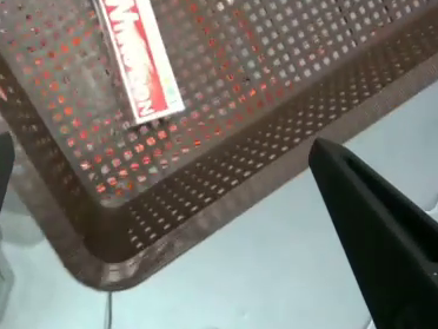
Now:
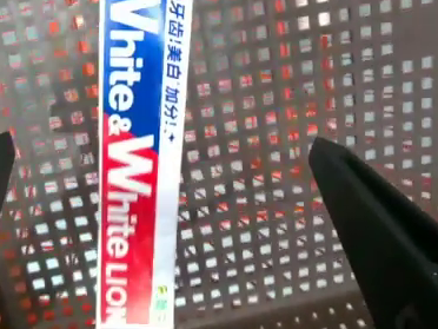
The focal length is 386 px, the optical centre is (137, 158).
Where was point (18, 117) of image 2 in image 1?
[44, 34]
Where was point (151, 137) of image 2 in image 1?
out of view
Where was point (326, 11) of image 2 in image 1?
out of view
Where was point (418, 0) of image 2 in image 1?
out of view
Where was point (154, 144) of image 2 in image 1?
out of view
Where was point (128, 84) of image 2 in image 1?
out of view
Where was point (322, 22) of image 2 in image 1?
out of view
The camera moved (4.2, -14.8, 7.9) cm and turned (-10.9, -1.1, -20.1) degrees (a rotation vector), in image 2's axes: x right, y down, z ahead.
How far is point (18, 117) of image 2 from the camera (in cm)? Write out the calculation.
Same point in image 1: (44, 34)
Lens distortion: small
Corrected for the turn = (44, 34) rotated by (10.9, 1.1, 20.1) degrees = (109, -78)
Disparity in y = -78 − 117 = -195 px
Pixels from centre = -78 − 158 = -236 px
Depth = (focal length × move down − pixels from centre × move ahead) ÷ disparity = (386 × (-14.8) − (-236) × 7.9) ÷ (-195) = (-5712.8 − (-1864.4)) ÷ (-195) = -3848.4 ÷ (-195) = 19.7 cm
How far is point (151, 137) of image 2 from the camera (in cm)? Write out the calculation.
Same point in image 1: out of view, so can't triangulate
Depth ≈ 15.7 cm
